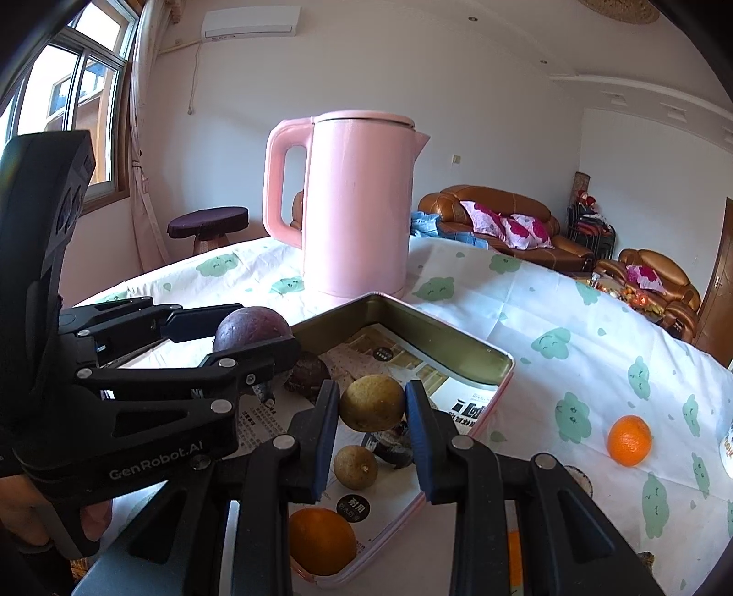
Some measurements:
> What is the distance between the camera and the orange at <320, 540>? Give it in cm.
About 9.2 cm
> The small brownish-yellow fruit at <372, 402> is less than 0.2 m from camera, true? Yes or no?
Yes
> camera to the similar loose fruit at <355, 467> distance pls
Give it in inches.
About 5.4 in
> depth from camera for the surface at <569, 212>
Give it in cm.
About 312.5 cm
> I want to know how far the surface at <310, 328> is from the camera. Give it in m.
About 0.225 m
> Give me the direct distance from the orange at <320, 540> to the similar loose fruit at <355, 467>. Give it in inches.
About 2.0 in
